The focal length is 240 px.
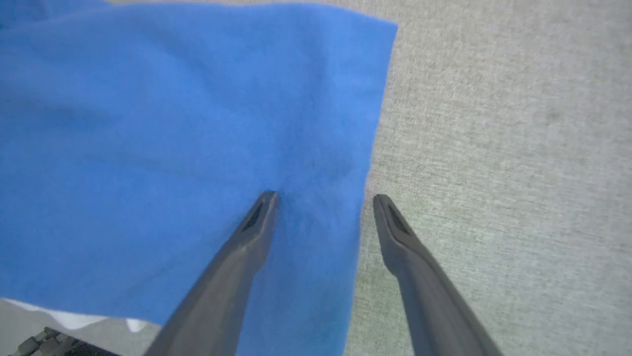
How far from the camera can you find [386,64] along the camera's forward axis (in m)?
0.112

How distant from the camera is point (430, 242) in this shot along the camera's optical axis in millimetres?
109

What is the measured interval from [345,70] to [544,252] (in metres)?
0.118

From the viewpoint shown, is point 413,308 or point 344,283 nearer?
point 413,308

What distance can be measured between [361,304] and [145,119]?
5.39 inches

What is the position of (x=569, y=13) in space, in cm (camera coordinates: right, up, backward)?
(11.9, 7.6, -10.7)

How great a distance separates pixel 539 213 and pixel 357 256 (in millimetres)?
81

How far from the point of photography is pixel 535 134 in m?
0.104

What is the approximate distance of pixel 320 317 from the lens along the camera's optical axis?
0.370ft

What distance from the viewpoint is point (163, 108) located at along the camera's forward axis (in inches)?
4.63

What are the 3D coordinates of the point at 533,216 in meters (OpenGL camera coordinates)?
(0.095, -0.017, -0.104)

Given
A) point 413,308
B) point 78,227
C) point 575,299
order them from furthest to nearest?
point 78,227, point 575,299, point 413,308

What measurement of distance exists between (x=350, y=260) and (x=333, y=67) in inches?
3.43

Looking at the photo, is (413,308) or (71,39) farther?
(71,39)

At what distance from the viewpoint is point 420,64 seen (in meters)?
0.110

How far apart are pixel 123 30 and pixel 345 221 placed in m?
0.145

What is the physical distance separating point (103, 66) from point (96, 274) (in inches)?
4.19

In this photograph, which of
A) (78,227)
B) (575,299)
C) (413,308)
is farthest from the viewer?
(78,227)

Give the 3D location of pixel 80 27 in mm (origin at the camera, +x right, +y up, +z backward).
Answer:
(-123, 78, -120)

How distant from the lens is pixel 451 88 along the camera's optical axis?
108mm

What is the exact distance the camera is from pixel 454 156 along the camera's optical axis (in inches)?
4.21

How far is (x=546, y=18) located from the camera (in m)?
0.107

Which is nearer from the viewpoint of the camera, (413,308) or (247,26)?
(413,308)
